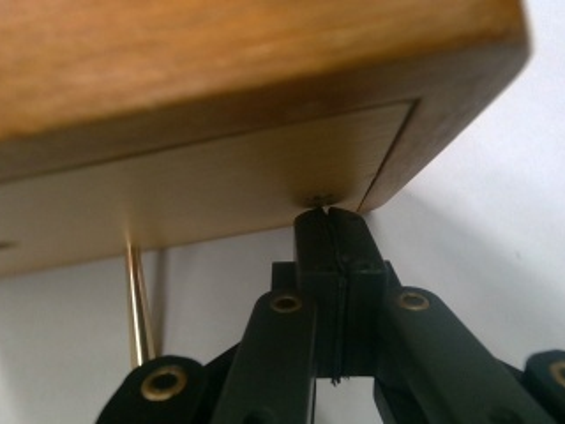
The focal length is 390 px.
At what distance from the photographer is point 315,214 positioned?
0.095 metres

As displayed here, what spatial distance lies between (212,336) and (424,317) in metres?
0.087

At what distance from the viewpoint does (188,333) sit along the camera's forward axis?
5.33 inches

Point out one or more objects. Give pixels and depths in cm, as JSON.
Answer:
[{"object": "brass stand leg", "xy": [136, 299], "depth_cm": 14.3}, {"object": "pale back panel", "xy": [186, 204], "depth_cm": 7.9}]

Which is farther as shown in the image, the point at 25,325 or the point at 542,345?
the point at 25,325

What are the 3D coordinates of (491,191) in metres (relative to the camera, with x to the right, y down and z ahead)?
(0.077, -0.007, 0.139)

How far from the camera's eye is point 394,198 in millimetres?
145

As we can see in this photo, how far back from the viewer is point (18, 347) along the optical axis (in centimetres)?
14.5

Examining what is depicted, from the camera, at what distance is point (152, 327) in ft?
0.454

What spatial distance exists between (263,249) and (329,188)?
0.067 meters

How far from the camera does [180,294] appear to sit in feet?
0.468

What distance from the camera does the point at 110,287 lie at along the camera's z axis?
150 millimetres

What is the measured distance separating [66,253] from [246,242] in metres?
0.062

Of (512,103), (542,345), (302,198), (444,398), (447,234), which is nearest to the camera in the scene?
(444,398)

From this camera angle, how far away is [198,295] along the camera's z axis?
141 millimetres

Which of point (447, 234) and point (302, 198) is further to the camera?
point (447, 234)

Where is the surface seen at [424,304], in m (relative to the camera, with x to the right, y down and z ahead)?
(0.026, 0.017, 0.068)

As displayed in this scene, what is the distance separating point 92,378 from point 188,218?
0.084m
